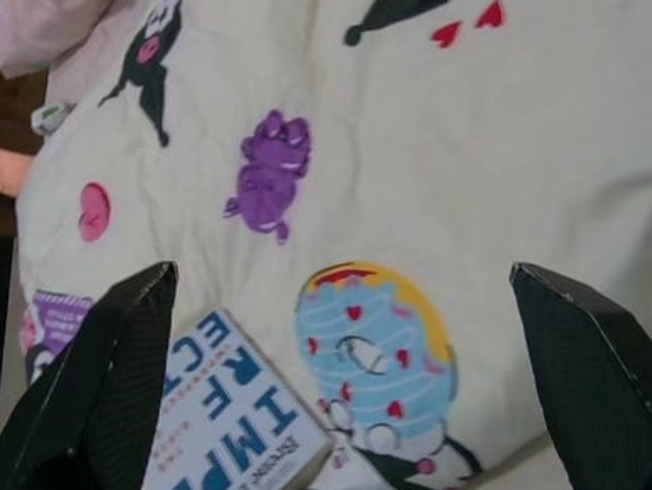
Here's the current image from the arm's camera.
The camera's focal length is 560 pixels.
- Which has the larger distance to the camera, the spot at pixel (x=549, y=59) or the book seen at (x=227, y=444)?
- the book seen at (x=227, y=444)
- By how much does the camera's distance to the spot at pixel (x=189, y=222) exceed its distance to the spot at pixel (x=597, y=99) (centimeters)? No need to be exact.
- 26 centimeters
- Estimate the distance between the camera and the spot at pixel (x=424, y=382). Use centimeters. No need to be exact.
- 38 centimeters
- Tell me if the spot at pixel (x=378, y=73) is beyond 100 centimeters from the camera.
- no
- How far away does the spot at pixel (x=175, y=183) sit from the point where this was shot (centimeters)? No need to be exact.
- 61 centimeters
